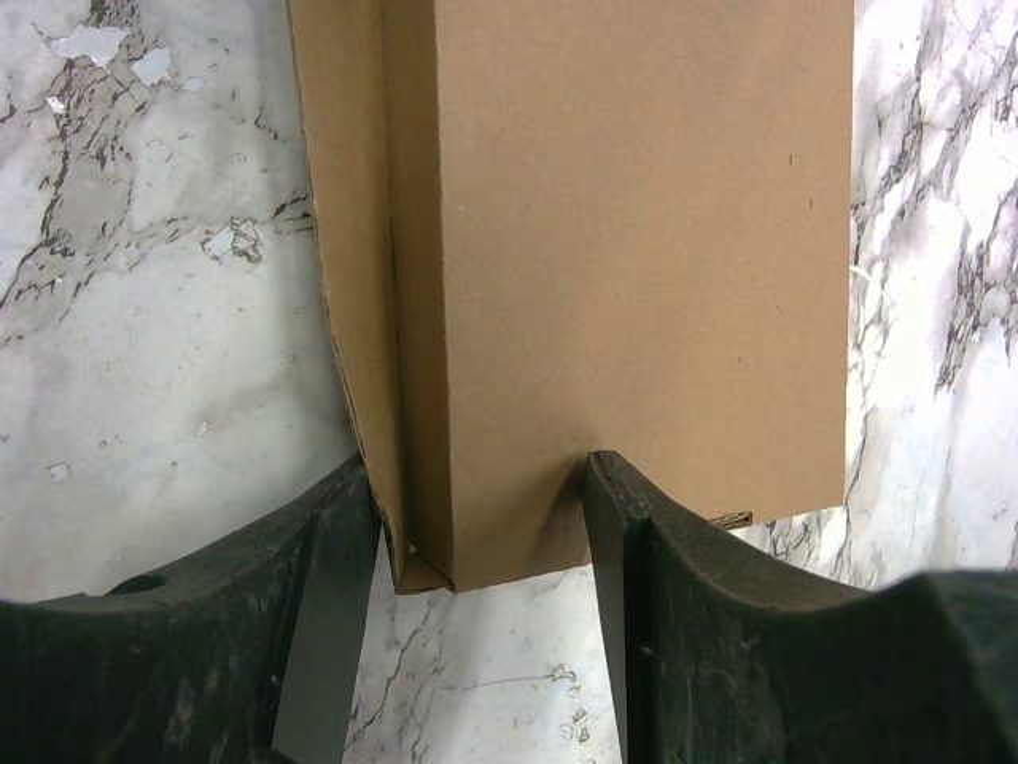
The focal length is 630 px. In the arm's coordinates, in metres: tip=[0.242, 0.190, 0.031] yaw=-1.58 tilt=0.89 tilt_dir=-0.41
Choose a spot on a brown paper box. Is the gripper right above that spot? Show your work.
Brown paper box: at (581, 199)
Where the gripper would land: (483, 461)
Offset right in the picture ≈ 0.019 m
Offset up in the picture ≈ 0.060 m
Picture right, in the arm's axes = (cos(yaw), sin(yaw)) = (cos(-1.58), sin(-1.58)) = (-0.009, -1.000)
Picture up, in the arm's axes = (-sin(yaw), cos(yaw)) = (1.000, -0.009)
Move = offset right · picture right + offset up · picture up = 0.019 · (-0.009, -1.000) + 0.060 · (1.000, -0.009) = (0.060, -0.020) m
Target = tip + move = (0.242, 0.190) + (0.060, -0.020) = (0.302, 0.170) m
Length of the move = √(0.060² + (-0.020)²) = 0.063 m
Lined up (within 0.02 m)? 0.063 ≥ 0.02, so no
